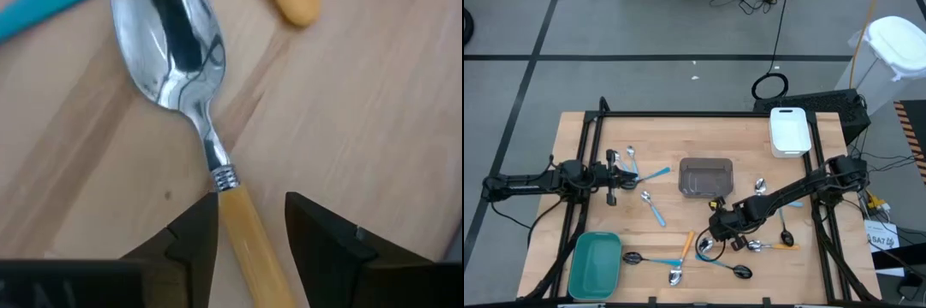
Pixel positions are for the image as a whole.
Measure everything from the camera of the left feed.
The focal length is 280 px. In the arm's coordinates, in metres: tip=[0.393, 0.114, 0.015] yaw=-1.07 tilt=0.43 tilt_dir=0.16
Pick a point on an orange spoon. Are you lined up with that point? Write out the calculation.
Orange spoon: at (206, 145)
Spot straight below the gripper: (245, 199)
Offset right in the image ~ -0.017 m
Offset up in the image ~ 0.023 m
Image right, in the arm's axes = (cos(yaw), sin(yaw)) = (cos(-1.07), sin(-1.07)) = (0.480, -0.877)
Image up, in the arm's axes = (-sin(yaw), cos(yaw)) = (0.877, 0.480)
Move = offset right * image right + offset up * image up = -0.017 * (0.480, -0.877) + 0.023 * (0.877, 0.480) = (0.012, 0.026) m
Target = tip + move = (0.393, 0.114) + (0.012, 0.026) = (0.405, 0.140) m
Length of the move = sqrt(0.012**2 + 0.026**2) = 0.029 m
Lined up (within 0.02 m)? 0.029 >= 0.02, so no
